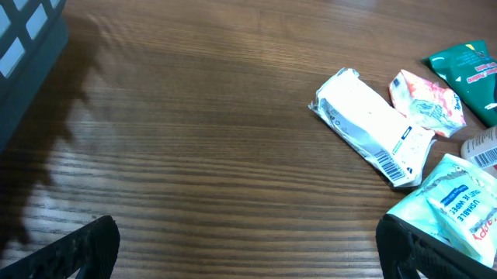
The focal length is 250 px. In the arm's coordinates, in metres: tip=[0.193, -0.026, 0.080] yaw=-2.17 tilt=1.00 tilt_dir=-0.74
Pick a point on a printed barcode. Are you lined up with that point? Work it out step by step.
Printed barcode: at (392, 170)
Going straight down, the gripper lands at: (217, 255)
Offset right in the picture ≈ 0.154 m
Offset up in the picture ≈ 0.075 m
Picture right, in the arm's axes = (cos(yaw), sin(yaw)) = (cos(-2.17), sin(-2.17)) = (-0.564, -0.826)
Picture up, in the arm's axes = (-sin(yaw), cos(yaw)) = (0.826, -0.564)
Move = offset right * picture right + offset up * picture up = 0.154 * (-0.564, -0.826) + 0.075 * (0.826, -0.564) = (-0.025, -0.170) m
Target = tip + move = (0.193, -0.026) + (-0.025, -0.170) = (0.168, -0.196) m
Distance to move = sqrt((-0.025)^2 + (-0.170)^2) = 0.172 m
Lined up (within 0.02 m)? 0.172 >= 0.02, so no
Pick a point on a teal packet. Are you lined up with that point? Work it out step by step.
Teal packet: at (463, 64)
Going straight down, the gripper lands at: (217, 255)
Offset right in the picture ≈ 0.312 m
Offset up in the picture ≈ 0.242 m
Picture right, in the arm's axes = (cos(yaw), sin(yaw)) = (cos(-2.17), sin(-2.17)) = (-0.564, -0.826)
Picture up, in the arm's axes = (-sin(yaw), cos(yaw)) = (0.826, -0.564)
Move = offset right * picture right + offset up * picture up = 0.312 * (-0.564, -0.826) + 0.242 * (0.826, -0.564) = (0.024, -0.394) m
Target = tip + move = (0.193, -0.026) + (0.024, -0.394) = (0.217, -0.420) m
Distance to move = sqrt(0.024^2 + (-0.394)^2) = 0.395 m
Lined up (within 0.02 m)? 0.395 >= 0.02, so no
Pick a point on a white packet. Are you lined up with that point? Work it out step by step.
White packet: at (389, 139)
Going straight down, the gripper lands at: (217, 255)
Offset right in the picture ≈ 0.151 m
Offset up in the picture ≈ 0.101 m
Picture right, in the arm's axes = (cos(yaw), sin(yaw)) = (cos(-2.17), sin(-2.17)) = (-0.564, -0.826)
Picture up, in the arm's axes = (-sin(yaw), cos(yaw)) = (0.826, -0.564)
Move = offset right * picture right + offset up * picture up = 0.151 * (-0.564, -0.826) + 0.101 * (0.826, -0.564) = (-0.002, -0.182) m
Target = tip + move = (0.193, -0.026) + (-0.002, -0.182) = (0.191, -0.208) m
Distance to move = sqrt((-0.002)^2 + (-0.182)^2) = 0.182 m
Lined up (within 0.02 m)? 0.182 >= 0.02, so no
